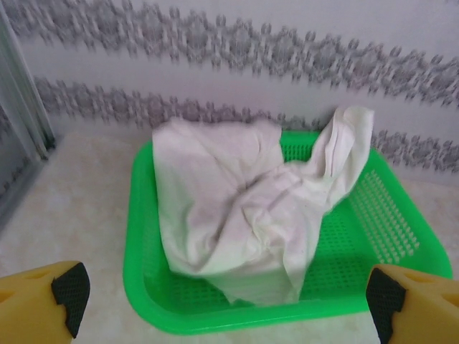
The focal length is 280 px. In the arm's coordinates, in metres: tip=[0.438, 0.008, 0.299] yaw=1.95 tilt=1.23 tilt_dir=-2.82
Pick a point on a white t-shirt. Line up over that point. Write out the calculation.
White t-shirt: pixel (237, 216)
Spot straight below the gripper: below the image
Error right in the image ~ 0.048 m
Error up in the image ~ 0.178 m
Image right, in the arm's axes = (cos(yaw), sin(yaw)) = (cos(1.95), sin(1.95)) = (-0.370, 0.929)
Image up, in the arm's axes = (-sin(yaw), cos(yaw)) = (-0.929, -0.370)
Move = error right * image right + error up * image up = 0.048 * (-0.370, 0.929) + 0.178 * (-0.929, -0.370) = (-0.183, -0.021) m
New position = tip + move = (0.438, 0.008) + (-0.183, -0.021) = (0.255, -0.013) m
Distance to move = sqrt((-0.183)**2 + (-0.021)**2) = 0.184 m
Already lined up (within 0.02 m)? 0.184 >= 0.02, so no
